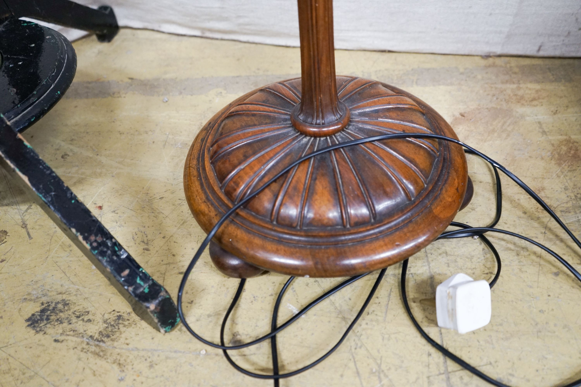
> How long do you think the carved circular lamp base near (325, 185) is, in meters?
0.281
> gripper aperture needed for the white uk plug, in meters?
0.055
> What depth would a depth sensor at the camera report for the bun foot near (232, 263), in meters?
0.719
